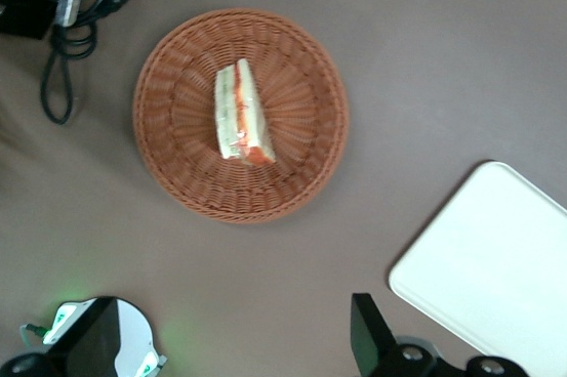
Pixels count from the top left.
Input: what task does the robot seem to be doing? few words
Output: Moving a sandwich, likely pick and place
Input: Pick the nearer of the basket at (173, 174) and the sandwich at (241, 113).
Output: the sandwich
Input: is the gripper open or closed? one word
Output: Open
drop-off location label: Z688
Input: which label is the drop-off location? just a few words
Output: Z688
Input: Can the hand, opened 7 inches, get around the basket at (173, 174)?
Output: no
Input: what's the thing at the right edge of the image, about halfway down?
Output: It's a flat white panel with rounded corners, like a tray or board.
